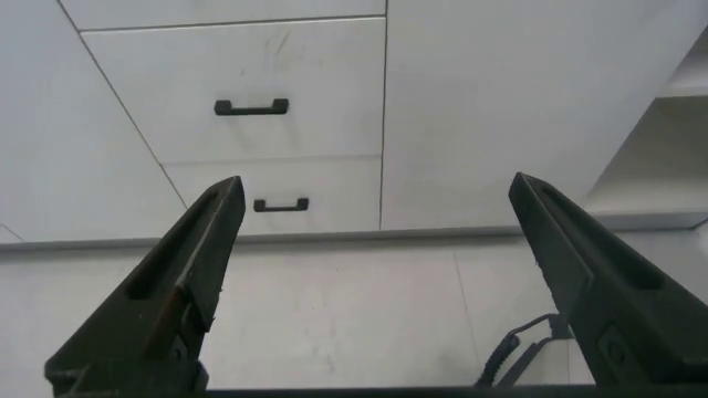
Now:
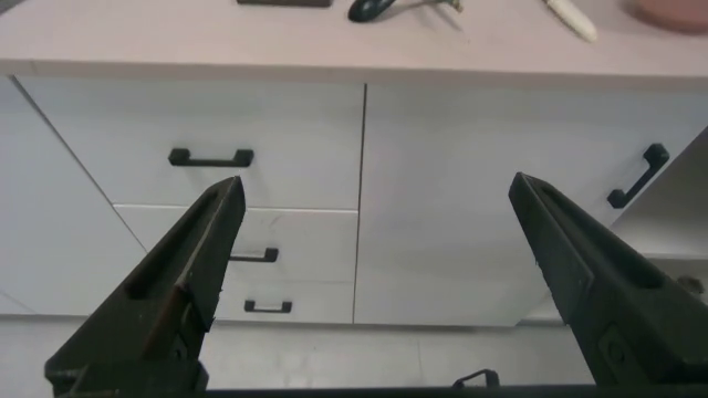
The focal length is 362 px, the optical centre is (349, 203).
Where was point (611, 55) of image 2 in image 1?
out of view
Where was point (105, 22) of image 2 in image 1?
out of view
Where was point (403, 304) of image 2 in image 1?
[438, 195]
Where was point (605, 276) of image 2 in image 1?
on the gripper
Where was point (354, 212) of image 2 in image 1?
[381, 17]
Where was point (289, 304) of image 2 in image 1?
[304, 201]
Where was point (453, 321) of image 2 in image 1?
[495, 222]
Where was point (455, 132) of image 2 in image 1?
out of view
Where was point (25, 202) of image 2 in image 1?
out of view
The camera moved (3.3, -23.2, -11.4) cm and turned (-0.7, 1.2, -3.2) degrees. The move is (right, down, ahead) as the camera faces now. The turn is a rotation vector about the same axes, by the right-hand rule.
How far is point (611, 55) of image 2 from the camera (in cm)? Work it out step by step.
In image 1: out of view, so can't triangulate
Depth by eye ≈ 36.1 cm
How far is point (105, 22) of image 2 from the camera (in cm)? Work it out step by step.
In image 1: out of view, so can't triangulate
Depth by eye ≈ 37.0 cm
